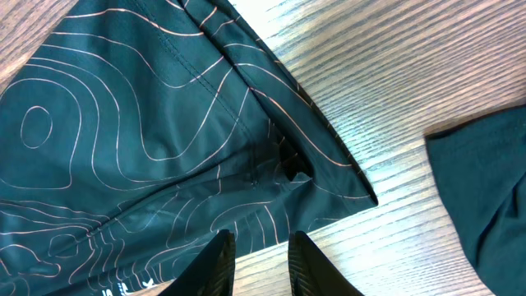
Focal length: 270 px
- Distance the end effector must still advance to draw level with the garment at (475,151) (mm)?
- About 77mm, forward only.
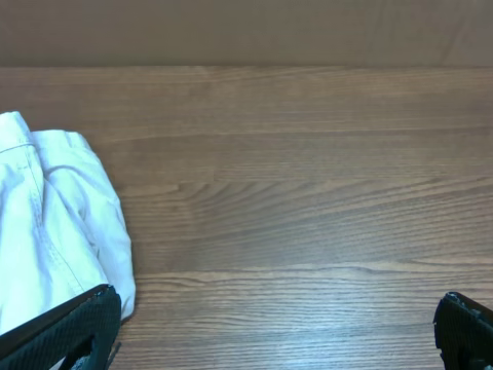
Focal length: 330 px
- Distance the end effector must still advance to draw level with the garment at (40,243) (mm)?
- About 183mm, forward only.
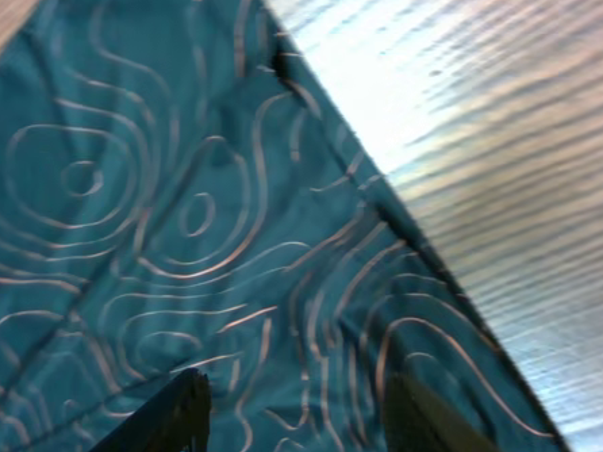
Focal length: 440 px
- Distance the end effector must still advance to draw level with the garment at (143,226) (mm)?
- About 156mm, forward only.
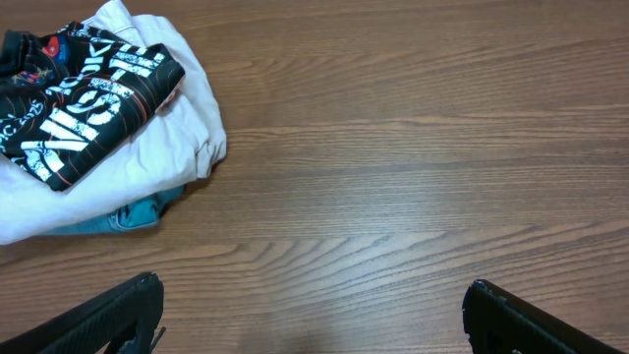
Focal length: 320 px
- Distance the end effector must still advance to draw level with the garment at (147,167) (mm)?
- About 242mm, forward only.
